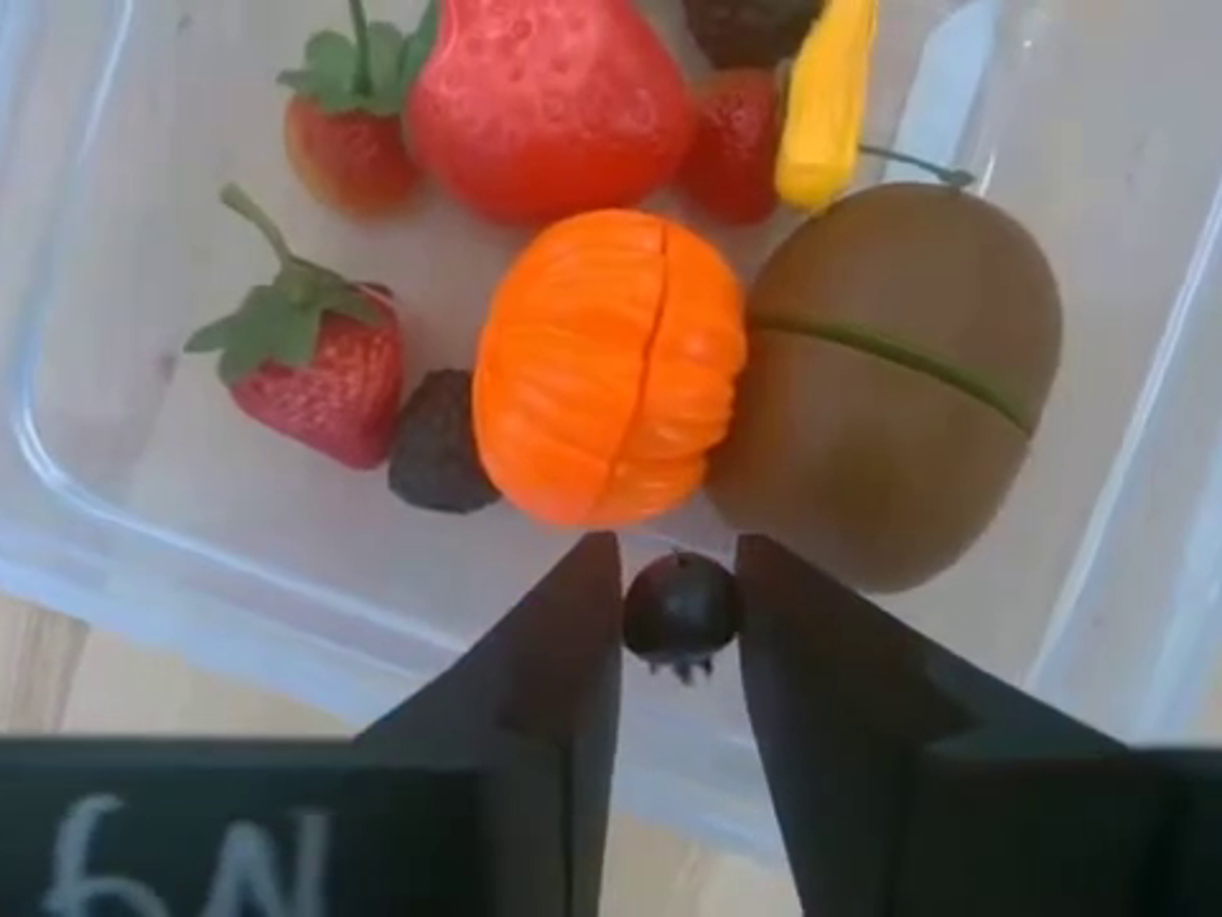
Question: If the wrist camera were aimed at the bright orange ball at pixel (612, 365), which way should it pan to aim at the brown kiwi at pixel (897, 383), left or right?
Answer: right

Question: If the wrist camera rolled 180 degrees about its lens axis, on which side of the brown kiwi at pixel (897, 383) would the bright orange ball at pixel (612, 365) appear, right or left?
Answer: right

